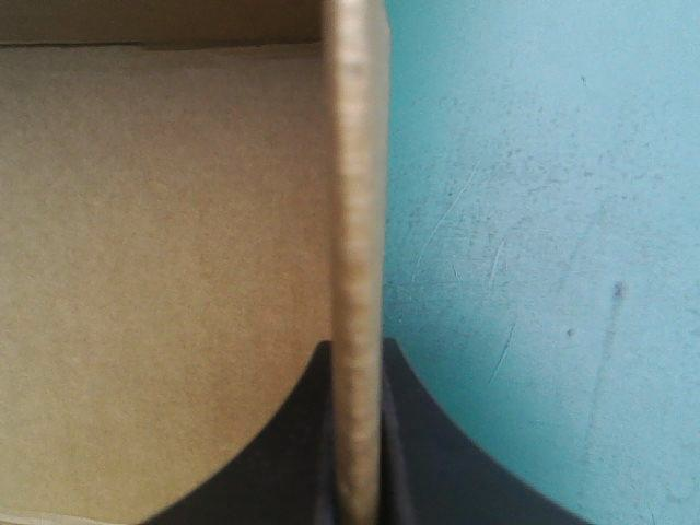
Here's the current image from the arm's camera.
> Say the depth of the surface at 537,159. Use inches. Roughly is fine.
14in
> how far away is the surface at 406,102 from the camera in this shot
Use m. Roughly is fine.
0.40m
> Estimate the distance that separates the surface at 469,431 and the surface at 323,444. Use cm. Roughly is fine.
27cm
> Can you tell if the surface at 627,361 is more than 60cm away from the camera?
no
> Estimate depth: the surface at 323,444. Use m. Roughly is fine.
0.08m
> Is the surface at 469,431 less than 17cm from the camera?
no
